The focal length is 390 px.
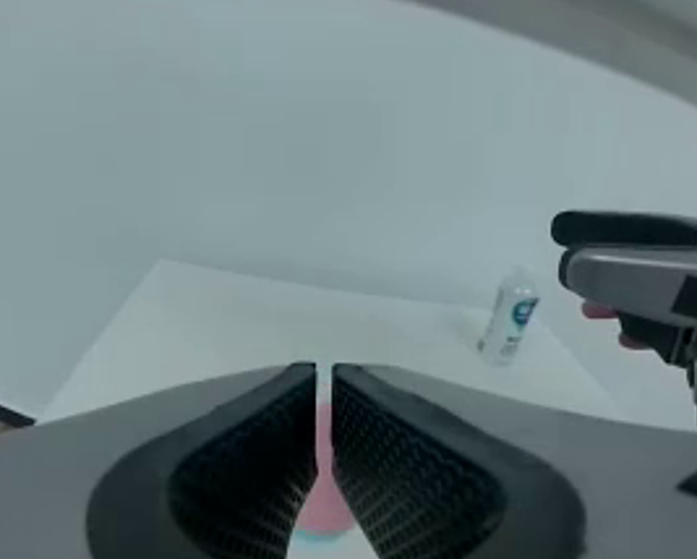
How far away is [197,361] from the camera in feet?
1.77

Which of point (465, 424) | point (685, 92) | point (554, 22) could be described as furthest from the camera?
point (685, 92)

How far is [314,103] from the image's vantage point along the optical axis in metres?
0.66

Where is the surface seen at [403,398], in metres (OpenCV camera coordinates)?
(0.013, 0.028, 0.094)

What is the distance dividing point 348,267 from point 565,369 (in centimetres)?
46.5

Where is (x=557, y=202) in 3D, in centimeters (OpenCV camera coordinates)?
(45.2, -14.9, 78.9)

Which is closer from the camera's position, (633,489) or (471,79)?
(633,489)

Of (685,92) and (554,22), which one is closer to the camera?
(554,22)

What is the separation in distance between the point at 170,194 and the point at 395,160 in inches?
17.57

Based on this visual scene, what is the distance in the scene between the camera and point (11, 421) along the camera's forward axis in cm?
103.4

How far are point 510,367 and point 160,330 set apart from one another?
22.98 inches

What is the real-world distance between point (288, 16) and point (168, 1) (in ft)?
0.75

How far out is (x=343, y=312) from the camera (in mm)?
759

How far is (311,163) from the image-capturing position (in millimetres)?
712

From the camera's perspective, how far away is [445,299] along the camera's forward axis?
0.87 metres

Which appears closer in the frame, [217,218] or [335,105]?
[335,105]

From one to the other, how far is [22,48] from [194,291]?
614mm

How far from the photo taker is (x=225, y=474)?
0.256ft

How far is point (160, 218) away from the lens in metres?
0.74

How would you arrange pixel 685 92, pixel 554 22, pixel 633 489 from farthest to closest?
pixel 685 92
pixel 554 22
pixel 633 489

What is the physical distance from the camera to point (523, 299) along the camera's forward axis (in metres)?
0.62

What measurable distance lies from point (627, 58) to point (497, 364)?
0.69 metres

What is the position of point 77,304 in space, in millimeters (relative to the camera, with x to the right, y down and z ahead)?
(-627, 85, 827)
